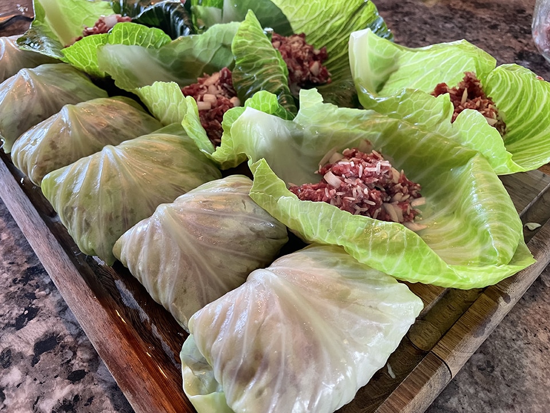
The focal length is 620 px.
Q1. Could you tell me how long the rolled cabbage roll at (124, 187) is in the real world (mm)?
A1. Looks like 109 mm.

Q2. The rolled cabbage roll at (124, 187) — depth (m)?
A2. 0.440 m, roughly.

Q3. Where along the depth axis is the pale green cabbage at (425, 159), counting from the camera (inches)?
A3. Maybe 17.7 in.

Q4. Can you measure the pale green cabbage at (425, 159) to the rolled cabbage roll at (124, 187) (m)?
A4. approx 0.216 m

